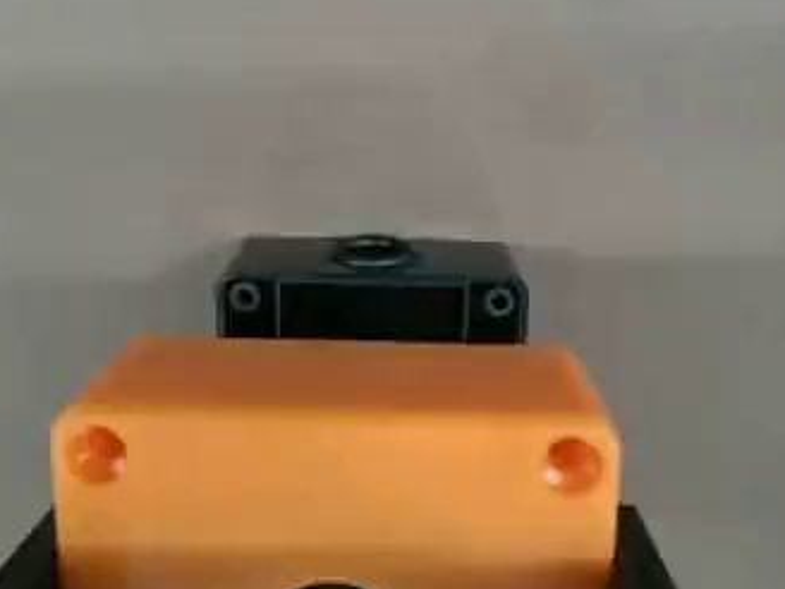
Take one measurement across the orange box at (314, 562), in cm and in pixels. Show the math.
Actual span ≈ 7.4 cm
Opposite edges: (63, 562), (609, 562)
Span in the image = 609 − 63 = 546 px
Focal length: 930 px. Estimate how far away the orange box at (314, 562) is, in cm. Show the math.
Distance = focal length × actual span ÷ span in the image = 930 × 7.4 ÷ 546 = 12.6 cm
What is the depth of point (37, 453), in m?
0.25
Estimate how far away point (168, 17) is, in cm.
22.5
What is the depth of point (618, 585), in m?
0.12
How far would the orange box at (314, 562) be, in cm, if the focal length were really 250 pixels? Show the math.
Distance = focal length × actual span ÷ span in the image = 250 × 7.4 ÷ 546 = 3.4 cm
